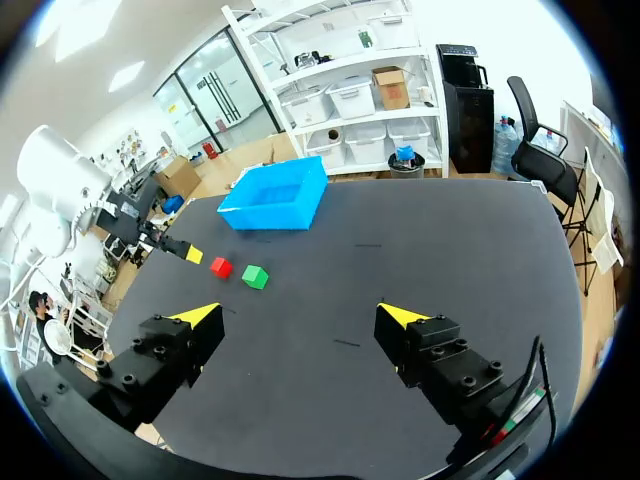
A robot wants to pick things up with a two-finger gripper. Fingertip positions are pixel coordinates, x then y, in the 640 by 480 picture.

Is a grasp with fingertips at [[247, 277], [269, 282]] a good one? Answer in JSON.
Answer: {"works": true}

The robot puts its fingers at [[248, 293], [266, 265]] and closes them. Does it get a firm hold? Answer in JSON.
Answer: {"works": true}

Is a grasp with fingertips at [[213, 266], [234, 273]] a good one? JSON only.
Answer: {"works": true}

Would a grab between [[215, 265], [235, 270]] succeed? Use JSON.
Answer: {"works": true}

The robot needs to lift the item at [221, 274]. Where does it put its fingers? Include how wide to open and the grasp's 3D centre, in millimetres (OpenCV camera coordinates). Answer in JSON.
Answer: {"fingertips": [[214, 286], [229, 255]], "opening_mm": 80, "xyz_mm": [-183, 79, 421]}

